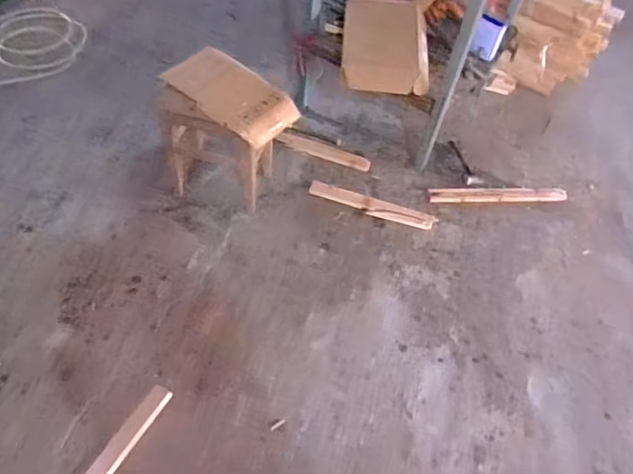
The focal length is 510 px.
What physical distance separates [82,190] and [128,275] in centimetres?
36.1

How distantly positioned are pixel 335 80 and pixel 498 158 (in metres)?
0.70

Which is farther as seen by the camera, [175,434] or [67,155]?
[67,155]

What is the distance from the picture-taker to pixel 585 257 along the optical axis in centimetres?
167.3

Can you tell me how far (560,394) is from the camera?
4.630 ft

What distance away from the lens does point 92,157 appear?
1730mm

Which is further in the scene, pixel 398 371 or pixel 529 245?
pixel 529 245

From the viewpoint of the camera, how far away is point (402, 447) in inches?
51.33

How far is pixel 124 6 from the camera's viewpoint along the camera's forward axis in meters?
2.18

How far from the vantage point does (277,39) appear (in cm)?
214.1

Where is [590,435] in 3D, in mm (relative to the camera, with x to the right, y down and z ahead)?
(738, 535, 1349)

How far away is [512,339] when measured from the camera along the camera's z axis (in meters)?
1.50

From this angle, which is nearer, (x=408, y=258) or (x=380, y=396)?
(x=380, y=396)

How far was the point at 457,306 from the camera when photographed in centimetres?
154.5

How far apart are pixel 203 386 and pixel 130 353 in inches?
8.80

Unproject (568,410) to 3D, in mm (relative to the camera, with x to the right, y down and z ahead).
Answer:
(698, 481, 1388)

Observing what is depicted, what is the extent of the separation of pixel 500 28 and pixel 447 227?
67.4cm

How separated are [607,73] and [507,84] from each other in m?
0.60

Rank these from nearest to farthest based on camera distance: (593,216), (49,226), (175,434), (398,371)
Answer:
(175,434)
(398,371)
(49,226)
(593,216)

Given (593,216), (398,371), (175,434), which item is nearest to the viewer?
(175,434)

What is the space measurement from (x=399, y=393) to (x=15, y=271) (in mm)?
1144

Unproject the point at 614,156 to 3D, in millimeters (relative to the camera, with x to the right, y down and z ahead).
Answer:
(1240, -335, 2085)

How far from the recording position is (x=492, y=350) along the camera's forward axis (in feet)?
4.83
